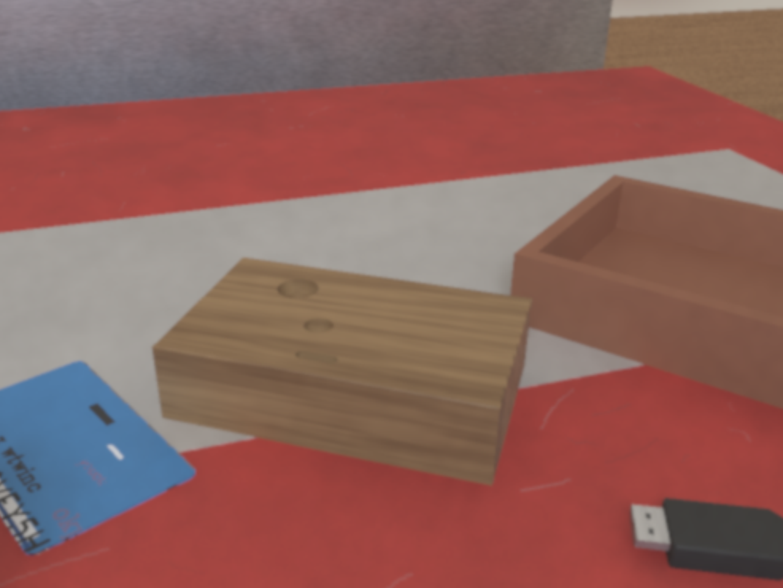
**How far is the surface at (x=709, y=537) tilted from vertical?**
About 90°

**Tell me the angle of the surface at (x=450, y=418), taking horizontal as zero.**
About 90°

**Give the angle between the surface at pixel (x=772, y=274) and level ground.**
About 1°

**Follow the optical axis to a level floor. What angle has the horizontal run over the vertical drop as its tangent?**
About 62°

